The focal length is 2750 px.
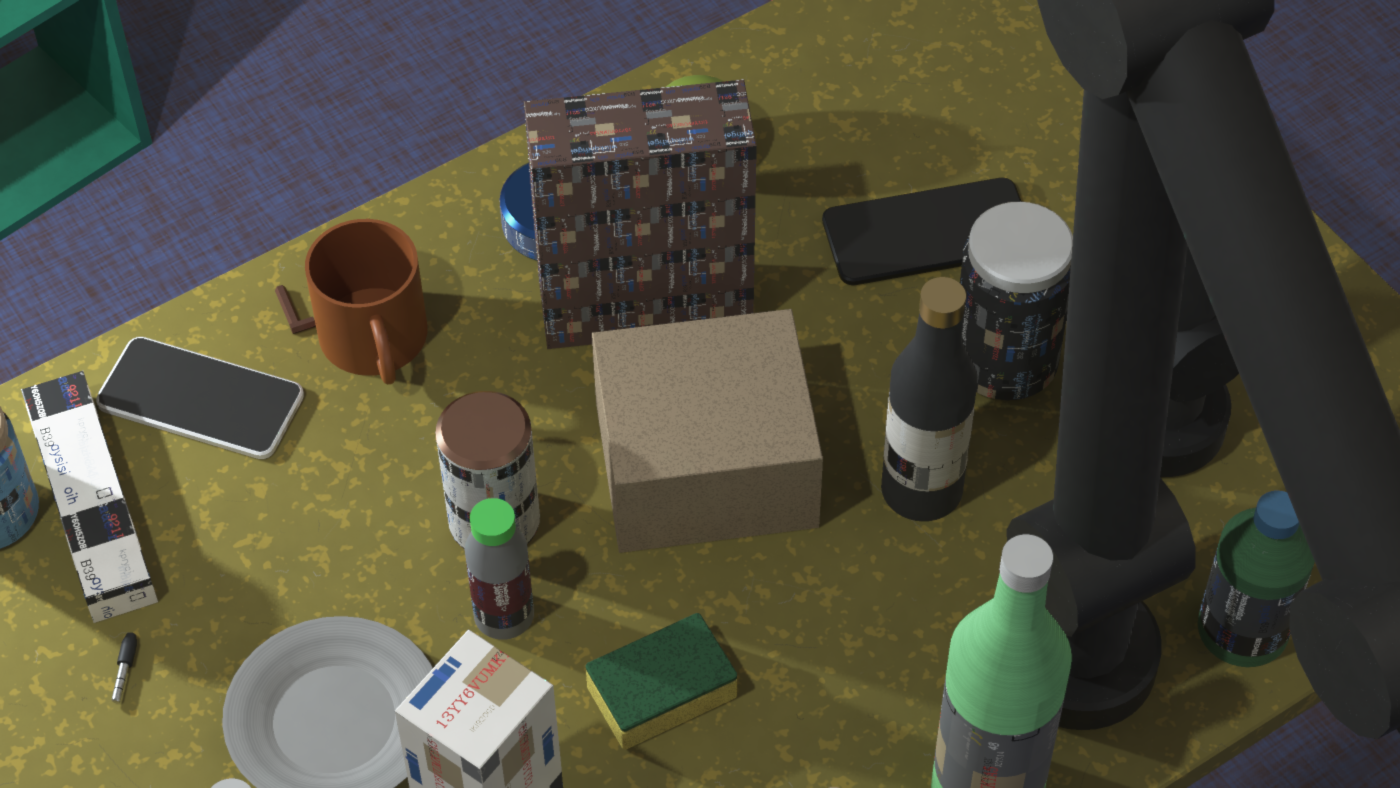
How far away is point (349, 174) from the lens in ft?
9.983

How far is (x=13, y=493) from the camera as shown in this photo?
1950 millimetres

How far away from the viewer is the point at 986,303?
1.969 m

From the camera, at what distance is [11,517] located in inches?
77.29

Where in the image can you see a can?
[487, 460]

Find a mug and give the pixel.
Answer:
[365,278]

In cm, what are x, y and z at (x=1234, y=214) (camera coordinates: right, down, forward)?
(27.4, -9.2, 141.0)

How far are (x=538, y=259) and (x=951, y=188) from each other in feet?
1.137

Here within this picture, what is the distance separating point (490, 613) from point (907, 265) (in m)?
0.448

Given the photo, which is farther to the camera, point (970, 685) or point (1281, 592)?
point (1281, 592)

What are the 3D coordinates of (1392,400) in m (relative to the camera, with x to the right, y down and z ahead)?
(0.517, 0.005, 2.057)

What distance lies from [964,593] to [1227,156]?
619 mm

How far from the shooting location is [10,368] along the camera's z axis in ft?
9.487

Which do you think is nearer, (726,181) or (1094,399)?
(1094,399)

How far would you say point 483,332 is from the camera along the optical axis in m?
2.098

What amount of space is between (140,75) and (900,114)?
1215 millimetres

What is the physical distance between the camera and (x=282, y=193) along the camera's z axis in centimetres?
302.8

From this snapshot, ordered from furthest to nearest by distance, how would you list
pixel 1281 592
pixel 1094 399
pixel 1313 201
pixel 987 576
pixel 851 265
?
pixel 1313 201, pixel 851 265, pixel 987 576, pixel 1281 592, pixel 1094 399

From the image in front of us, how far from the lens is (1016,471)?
6.634ft
